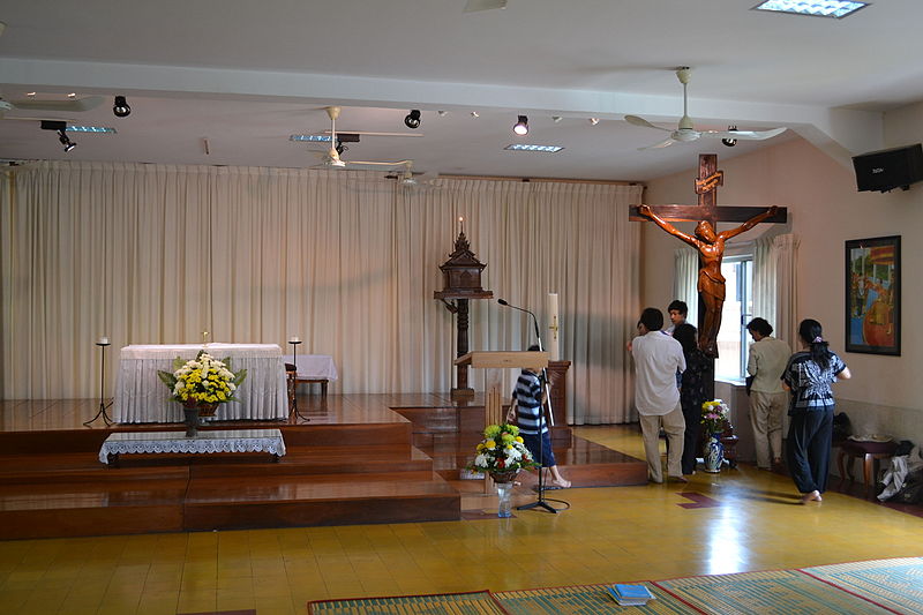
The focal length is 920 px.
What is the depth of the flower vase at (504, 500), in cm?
758.2
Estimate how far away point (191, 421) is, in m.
8.328
